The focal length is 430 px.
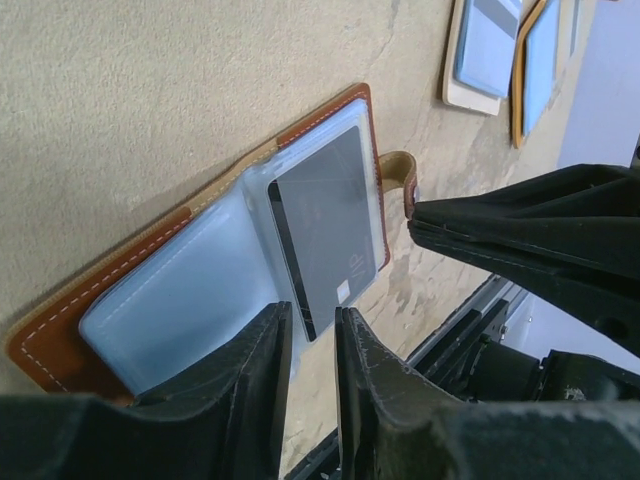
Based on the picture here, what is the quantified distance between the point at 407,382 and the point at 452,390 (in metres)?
0.368

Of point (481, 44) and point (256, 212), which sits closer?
point (256, 212)

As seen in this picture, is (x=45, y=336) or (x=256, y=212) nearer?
(x=45, y=336)

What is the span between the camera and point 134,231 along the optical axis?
0.127 m

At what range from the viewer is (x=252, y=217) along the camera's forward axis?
0.149 m

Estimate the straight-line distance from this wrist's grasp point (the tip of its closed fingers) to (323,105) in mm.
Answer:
84

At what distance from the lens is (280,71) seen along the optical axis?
6.01 inches

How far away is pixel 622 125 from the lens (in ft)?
1.746

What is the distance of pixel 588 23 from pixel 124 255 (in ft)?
1.878

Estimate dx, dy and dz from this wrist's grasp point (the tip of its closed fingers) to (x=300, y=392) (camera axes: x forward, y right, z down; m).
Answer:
(0.076, -0.008, 0.054)

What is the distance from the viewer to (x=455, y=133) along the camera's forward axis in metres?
0.281

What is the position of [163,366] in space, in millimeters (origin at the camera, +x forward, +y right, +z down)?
(130, -47, 38)

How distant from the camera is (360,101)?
0.590 feet

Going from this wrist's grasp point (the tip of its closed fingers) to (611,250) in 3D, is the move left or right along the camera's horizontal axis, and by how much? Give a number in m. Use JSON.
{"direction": "right", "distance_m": 0.092}

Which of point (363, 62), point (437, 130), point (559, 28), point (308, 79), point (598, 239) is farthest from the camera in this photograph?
point (559, 28)

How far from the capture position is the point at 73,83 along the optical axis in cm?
10.5

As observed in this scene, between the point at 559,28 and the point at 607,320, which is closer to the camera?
the point at 607,320

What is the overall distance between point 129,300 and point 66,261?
19mm

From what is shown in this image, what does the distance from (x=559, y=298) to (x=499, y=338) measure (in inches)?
16.22

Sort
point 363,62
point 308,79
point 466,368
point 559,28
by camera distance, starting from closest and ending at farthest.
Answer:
point 308,79
point 363,62
point 559,28
point 466,368

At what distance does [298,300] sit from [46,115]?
112 mm

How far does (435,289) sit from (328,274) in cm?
17.0

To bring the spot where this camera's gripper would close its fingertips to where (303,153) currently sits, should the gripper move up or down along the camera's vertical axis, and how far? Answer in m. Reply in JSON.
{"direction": "up", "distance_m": 0.057}

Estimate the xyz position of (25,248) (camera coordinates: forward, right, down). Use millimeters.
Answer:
(107, -72, 2)

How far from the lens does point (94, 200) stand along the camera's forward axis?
0.116m

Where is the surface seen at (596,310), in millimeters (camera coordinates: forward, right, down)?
(135, 90, 23)

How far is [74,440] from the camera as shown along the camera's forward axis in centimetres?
3.1
